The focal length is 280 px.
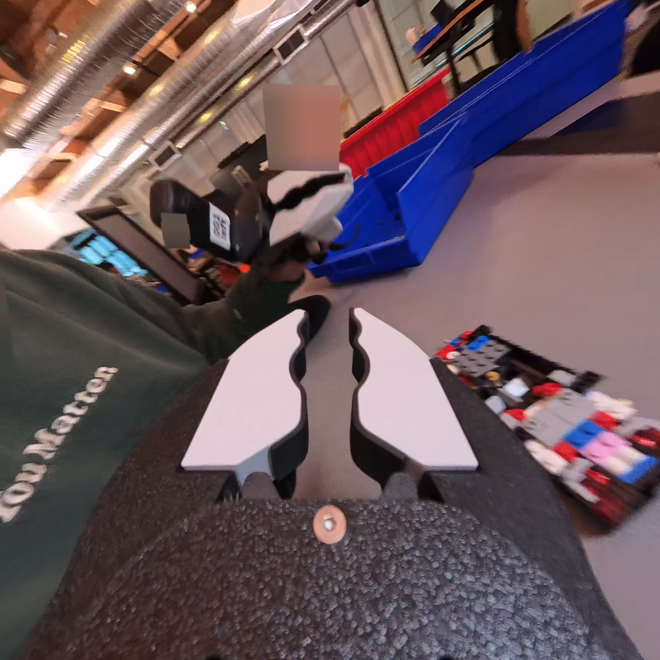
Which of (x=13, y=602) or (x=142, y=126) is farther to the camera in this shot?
(x=142, y=126)

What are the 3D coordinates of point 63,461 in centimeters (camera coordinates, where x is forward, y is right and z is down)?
(20.0, -19.3, 9.5)

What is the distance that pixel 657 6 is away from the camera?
2835mm

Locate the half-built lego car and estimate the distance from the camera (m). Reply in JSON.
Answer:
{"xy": [557, 414], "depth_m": 0.143}

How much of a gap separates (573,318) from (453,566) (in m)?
0.229

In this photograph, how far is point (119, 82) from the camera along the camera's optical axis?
403.8 cm

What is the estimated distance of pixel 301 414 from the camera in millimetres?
75

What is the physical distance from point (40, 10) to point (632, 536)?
507.9 centimetres

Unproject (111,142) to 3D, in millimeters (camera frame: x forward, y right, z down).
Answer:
(4706, -3719, -3193)

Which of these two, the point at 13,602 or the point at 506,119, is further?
the point at 506,119

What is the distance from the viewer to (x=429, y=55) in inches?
115.32

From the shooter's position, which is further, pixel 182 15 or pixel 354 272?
pixel 182 15

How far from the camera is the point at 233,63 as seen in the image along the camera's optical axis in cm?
476.6

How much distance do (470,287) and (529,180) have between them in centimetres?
23.4

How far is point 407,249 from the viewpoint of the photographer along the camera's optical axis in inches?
14.22

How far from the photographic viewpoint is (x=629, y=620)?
4.06 inches

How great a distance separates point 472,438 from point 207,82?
22.218ft

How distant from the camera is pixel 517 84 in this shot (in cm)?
46.7
